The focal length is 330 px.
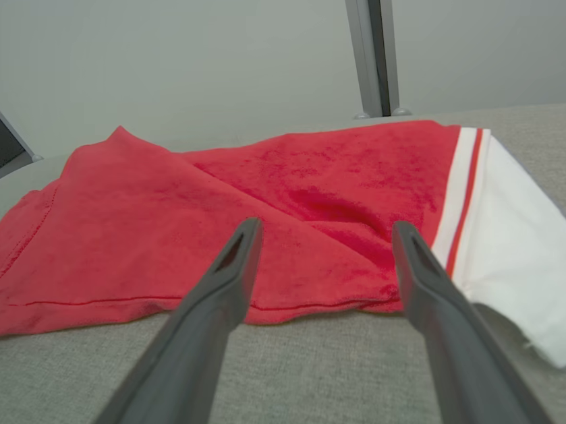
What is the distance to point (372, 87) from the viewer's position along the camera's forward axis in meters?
0.60

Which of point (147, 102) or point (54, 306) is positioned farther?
point (147, 102)

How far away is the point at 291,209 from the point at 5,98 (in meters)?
1.06

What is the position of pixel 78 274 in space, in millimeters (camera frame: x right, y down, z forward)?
(-131, 40, 231)

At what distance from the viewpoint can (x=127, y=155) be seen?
0.890 feet

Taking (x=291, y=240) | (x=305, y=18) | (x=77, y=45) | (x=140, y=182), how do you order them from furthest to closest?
1. (x=77, y=45)
2. (x=305, y=18)
3. (x=140, y=182)
4. (x=291, y=240)

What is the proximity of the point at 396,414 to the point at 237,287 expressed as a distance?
0.278 feet

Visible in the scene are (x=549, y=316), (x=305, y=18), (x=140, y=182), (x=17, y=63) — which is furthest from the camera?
(x=17, y=63)

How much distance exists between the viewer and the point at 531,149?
0.699 ft

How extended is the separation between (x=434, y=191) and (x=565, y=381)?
10.2cm

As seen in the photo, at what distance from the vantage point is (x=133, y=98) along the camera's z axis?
0.80m

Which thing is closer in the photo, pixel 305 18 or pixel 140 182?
pixel 140 182

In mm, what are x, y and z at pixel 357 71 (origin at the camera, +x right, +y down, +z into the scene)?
(137, -258, 590)

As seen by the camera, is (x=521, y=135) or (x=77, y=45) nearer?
(x=521, y=135)

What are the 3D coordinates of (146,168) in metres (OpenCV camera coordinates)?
(-0.098, -0.032, 0.254)

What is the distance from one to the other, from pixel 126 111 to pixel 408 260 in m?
0.88

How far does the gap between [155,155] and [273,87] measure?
0.46m

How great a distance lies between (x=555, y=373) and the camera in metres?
0.11

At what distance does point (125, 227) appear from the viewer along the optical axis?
0.780 ft

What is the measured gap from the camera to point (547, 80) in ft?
1.56

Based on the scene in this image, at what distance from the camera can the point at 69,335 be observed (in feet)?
0.68

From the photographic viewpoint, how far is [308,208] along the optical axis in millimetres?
207

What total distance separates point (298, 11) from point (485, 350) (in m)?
0.62
